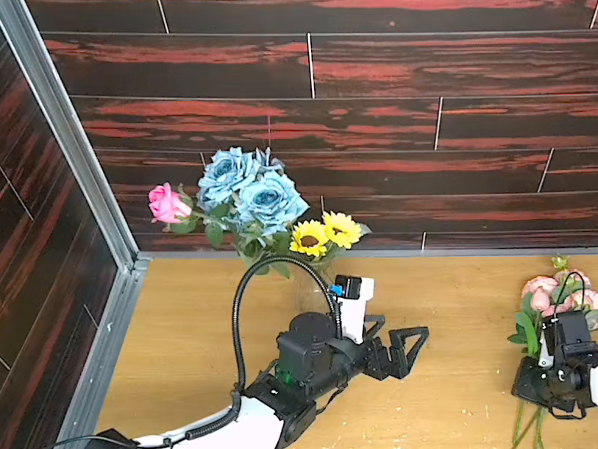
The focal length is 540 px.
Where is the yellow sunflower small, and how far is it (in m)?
(343, 229), 0.962 m
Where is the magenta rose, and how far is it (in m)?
(167, 205), 0.744 m
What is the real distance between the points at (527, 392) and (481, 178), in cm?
45.4
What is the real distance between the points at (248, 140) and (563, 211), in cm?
68.0
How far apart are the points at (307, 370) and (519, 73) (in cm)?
63.5
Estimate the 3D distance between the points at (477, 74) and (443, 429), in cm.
61.5
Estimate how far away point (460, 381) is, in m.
1.026
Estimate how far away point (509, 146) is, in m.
1.032
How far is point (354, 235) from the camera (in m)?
0.951
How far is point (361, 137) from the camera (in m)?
1.004
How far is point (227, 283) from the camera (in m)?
1.165
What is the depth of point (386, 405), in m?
0.987
